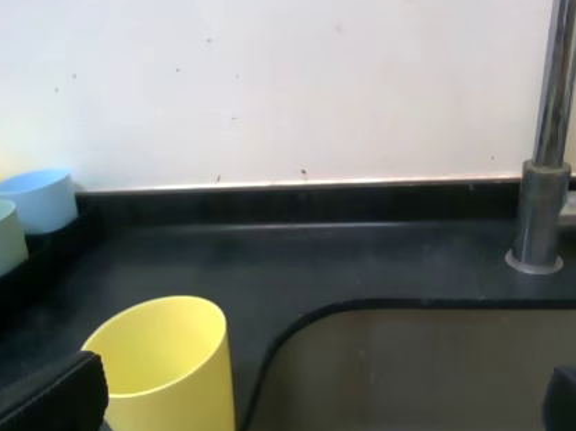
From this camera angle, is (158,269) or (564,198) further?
(158,269)

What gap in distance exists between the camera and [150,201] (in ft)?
1.765

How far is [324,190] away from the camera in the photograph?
1.602 feet

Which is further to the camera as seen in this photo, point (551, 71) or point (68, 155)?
point (68, 155)

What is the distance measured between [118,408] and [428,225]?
35.1 centimetres

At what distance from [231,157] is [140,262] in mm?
146

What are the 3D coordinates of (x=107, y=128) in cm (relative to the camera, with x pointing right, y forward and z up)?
(-19.7, 52.2, 9.6)

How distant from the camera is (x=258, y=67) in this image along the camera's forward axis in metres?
0.459

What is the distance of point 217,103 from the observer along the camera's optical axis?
484 mm

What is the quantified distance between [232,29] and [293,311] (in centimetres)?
27.4

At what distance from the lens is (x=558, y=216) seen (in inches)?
14.03

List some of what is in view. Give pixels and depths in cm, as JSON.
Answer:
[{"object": "faucet", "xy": [554, 126], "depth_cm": 33.2}, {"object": "yellow cup", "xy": [165, 369], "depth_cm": 27.0}]

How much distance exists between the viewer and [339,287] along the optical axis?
0.394m

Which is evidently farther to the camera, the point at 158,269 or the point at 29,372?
the point at 158,269

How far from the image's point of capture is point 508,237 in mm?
427

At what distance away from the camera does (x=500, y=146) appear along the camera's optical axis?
0.441m

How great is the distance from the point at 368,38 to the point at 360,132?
9.1 cm

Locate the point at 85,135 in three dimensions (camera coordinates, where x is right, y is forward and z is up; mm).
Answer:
(-225, 532, 90)
